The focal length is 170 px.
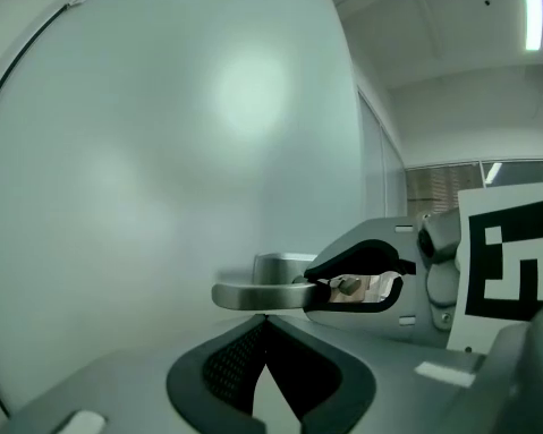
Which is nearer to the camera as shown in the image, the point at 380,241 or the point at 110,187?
the point at 380,241

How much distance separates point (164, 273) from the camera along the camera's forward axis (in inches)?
13.98

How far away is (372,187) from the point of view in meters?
1.160

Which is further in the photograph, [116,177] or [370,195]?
[370,195]

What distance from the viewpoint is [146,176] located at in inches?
13.55

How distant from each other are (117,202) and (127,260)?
132mm

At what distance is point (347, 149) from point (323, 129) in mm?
239

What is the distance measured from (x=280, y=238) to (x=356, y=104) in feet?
4.093

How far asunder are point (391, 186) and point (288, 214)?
5.068 ft

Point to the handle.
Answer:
(253, 292)

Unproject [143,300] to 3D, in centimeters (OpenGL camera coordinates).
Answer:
(-30.4, -19.3, -31.5)

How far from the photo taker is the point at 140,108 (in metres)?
0.329

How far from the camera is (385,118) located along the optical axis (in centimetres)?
172.2

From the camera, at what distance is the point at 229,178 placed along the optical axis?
1.584 feet

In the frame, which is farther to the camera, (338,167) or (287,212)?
(338,167)

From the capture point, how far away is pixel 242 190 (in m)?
0.507

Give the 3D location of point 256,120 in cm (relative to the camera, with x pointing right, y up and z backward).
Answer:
(-4.8, 33.3, -55.6)

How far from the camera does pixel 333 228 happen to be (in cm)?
78.6
